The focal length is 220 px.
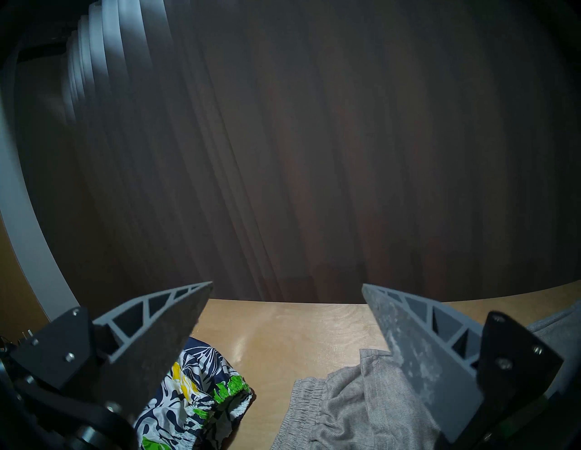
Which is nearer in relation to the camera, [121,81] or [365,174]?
[365,174]

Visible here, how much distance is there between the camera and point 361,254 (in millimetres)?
944

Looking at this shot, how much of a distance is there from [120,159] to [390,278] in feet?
5.805

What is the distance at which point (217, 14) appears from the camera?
0.784 meters

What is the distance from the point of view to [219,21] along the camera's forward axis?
2.608 ft

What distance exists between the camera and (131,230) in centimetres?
160.8

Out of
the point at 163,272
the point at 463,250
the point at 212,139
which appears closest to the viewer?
the point at 463,250

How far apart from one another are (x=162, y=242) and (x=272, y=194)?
38.28 inches

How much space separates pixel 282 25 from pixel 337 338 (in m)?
1.002

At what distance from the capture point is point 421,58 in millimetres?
585

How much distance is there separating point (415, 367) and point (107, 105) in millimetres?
1898

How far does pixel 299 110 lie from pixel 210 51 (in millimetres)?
505

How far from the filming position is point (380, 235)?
0.875 m

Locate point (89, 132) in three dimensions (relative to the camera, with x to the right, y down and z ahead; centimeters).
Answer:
(-152.0, -70.5, 141.8)

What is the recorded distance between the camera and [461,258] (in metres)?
0.770

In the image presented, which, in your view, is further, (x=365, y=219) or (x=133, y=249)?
(x=133, y=249)

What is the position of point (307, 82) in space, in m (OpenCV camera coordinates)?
(0.075, -0.518, 0.769)

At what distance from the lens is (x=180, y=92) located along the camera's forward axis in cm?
99.7

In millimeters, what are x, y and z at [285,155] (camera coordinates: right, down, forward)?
(-8, -284, 913)

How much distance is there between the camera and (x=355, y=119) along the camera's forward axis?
75.2 centimetres

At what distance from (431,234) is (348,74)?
652 millimetres

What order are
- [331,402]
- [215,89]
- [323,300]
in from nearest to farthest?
1. [331,402]
2. [215,89]
3. [323,300]
